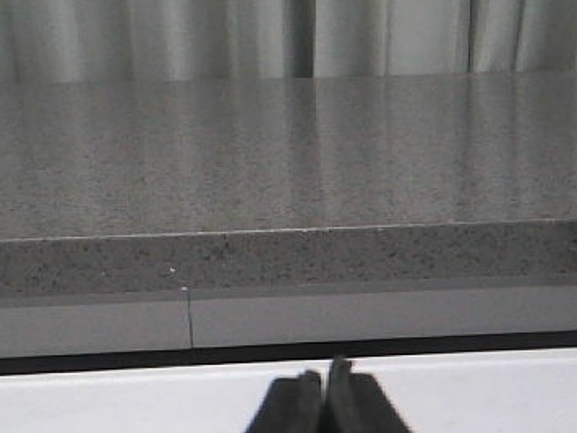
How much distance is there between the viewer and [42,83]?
1.13 metres

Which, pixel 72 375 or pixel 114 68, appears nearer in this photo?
pixel 72 375

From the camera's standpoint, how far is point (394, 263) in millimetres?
515

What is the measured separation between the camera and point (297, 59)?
1.13m

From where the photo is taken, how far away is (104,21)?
1113mm

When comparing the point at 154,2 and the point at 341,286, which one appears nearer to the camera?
the point at 341,286

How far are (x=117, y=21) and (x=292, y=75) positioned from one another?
9.88 inches

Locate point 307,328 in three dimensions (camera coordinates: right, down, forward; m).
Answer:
(0.013, 0.077, 0.541)

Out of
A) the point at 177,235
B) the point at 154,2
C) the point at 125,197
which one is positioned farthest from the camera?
the point at 154,2

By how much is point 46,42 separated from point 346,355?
2.428 ft

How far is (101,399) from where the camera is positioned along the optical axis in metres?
0.50

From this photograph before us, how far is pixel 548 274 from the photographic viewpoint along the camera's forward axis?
20.57 inches

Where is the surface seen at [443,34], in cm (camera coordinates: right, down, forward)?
(21.3, -24.9, 109.3)

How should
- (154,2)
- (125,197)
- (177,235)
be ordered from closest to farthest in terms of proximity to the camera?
(177,235) < (125,197) < (154,2)

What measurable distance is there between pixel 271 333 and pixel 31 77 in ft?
2.42

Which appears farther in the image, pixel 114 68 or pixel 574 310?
pixel 114 68

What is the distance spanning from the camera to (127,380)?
1.718 ft

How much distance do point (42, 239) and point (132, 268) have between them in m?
0.06

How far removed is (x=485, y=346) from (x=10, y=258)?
1.056 feet

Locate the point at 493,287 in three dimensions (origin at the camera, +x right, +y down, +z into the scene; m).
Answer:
(0.139, 0.048, 0.531)

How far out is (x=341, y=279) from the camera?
0.52 m

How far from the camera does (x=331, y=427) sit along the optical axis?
0.353 feet

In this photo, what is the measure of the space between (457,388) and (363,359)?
7.1 centimetres
